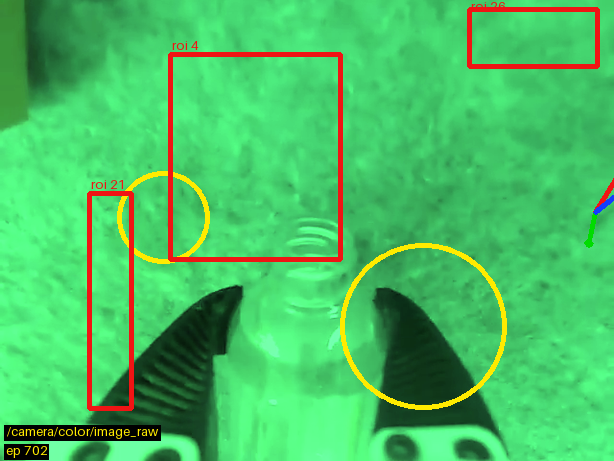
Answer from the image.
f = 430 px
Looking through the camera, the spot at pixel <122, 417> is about 8.0 cm away.
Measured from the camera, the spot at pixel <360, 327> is 12.4 cm away.
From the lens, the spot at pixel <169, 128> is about 11.4 cm away.
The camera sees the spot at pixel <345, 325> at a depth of 12.4 cm.
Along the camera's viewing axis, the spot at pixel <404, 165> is 11.2 cm out.
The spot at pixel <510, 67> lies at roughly 9.9 cm from the camera.
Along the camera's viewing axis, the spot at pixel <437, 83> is 10.2 cm out.
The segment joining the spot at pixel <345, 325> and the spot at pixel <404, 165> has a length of 4.8 cm.
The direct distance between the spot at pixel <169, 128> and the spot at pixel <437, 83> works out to 6.9 cm.
